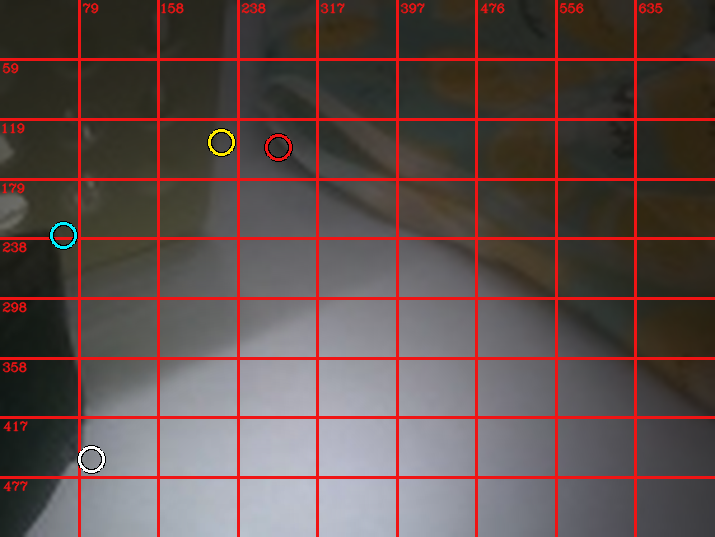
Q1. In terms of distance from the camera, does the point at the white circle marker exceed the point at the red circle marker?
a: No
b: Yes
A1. a

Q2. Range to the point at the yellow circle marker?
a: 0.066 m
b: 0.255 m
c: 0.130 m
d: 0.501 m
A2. b

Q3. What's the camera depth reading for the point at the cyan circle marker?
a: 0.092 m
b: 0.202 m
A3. b

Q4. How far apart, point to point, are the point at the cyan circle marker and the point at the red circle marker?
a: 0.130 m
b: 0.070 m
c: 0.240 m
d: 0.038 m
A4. b

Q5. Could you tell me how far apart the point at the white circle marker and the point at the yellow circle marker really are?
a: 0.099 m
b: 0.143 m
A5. a

